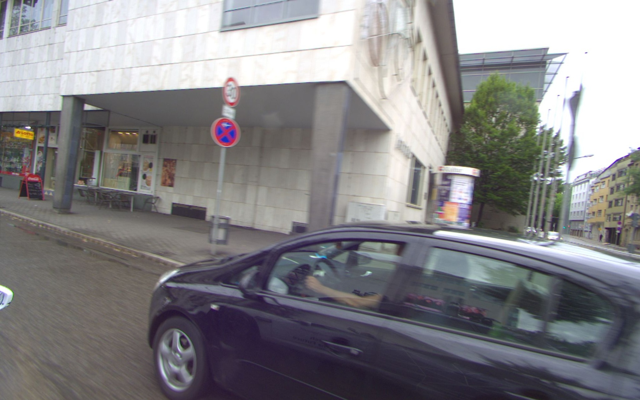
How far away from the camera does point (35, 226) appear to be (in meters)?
9.37

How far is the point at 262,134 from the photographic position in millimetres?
12348

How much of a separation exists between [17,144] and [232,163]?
49.3 feet

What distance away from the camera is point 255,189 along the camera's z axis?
1234 cm

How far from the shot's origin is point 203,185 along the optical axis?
13.7 metres

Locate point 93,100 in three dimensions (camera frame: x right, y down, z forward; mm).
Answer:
(-7798, -3562, 11251)

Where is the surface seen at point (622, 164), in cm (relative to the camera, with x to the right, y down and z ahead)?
(5483, -788, 5991)

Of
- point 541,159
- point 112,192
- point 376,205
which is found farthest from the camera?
point 541,159

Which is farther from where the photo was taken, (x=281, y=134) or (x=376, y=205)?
(x=281, y=134)

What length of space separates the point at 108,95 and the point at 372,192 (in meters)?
8.79

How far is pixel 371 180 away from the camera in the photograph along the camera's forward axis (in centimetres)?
1058

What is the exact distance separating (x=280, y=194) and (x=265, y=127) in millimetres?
2461

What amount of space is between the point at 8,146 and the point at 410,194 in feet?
74.6

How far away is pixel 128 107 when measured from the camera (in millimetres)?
11675

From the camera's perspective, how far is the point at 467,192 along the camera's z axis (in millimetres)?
10650

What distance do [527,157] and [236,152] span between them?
1978cm

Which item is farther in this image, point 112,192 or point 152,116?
point 112,192

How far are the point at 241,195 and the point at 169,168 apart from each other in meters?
4.21

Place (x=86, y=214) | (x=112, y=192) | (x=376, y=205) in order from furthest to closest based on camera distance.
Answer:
(x=112, y=192)
(x=86, y=214)
(x=376, y=205)

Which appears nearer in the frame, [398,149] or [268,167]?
[398,149]

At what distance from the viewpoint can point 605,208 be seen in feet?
227

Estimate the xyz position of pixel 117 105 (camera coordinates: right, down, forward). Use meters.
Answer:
(-7.11, -3.48, 11.44)

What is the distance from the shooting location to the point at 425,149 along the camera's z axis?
16.4 meters
